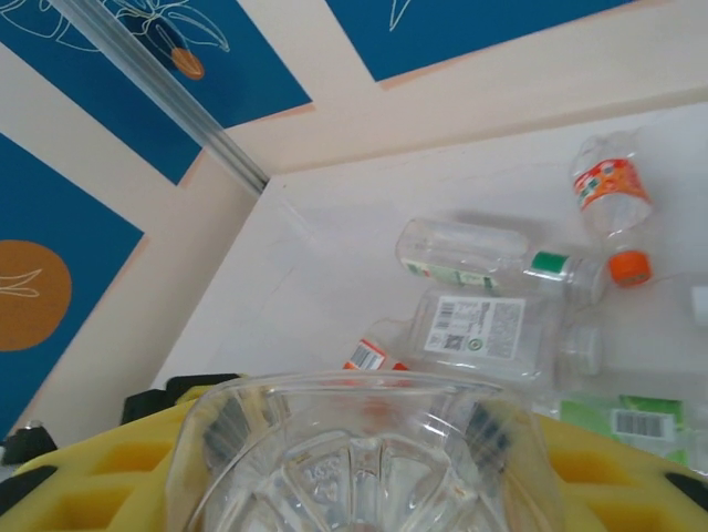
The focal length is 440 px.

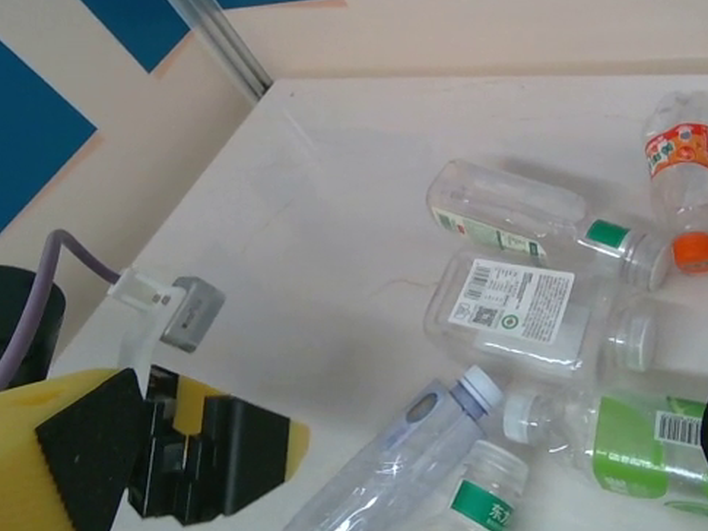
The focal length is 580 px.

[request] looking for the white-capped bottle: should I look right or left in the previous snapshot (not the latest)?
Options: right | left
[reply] right
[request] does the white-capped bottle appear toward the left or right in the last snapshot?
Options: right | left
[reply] right
